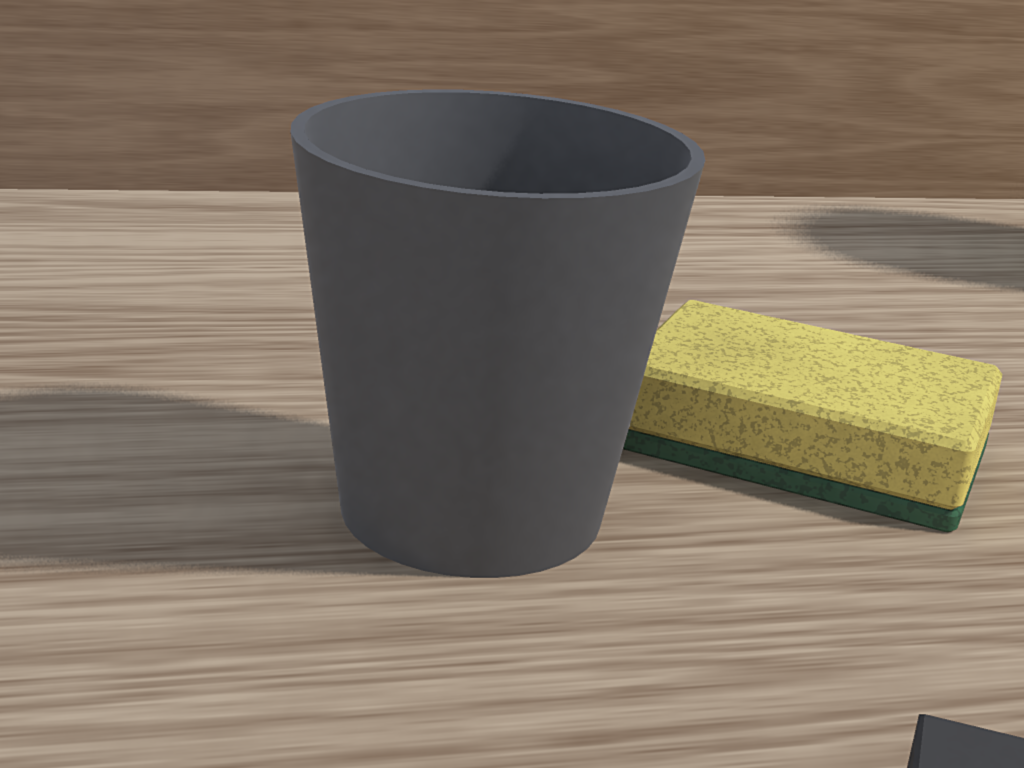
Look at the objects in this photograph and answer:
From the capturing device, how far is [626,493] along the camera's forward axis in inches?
14.95

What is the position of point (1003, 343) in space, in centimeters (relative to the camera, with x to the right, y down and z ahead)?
(16.6, -1.4, 50.1)

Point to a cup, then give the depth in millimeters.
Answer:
[485,312], 300 millimeters

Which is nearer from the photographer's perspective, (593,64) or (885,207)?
(885,207)

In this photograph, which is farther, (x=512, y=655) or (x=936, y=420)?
(x=936, y=420)

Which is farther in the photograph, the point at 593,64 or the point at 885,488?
the point at 593,64

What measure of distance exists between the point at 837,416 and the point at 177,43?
0.555 m

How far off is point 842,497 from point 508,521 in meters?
0.100

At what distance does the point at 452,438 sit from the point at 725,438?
0.099 metres

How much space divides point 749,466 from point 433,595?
4.05 inches

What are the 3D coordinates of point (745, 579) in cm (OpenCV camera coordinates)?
(5.4, 4.5, 34.5)

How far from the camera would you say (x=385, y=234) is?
0.297m

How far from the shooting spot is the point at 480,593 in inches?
13.01

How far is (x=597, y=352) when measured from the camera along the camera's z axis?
0.313 m

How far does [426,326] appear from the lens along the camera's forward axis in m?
0.304

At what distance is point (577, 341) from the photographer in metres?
0.309

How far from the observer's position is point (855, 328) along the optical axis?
503 mm

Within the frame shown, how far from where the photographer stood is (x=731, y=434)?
38.7 cm
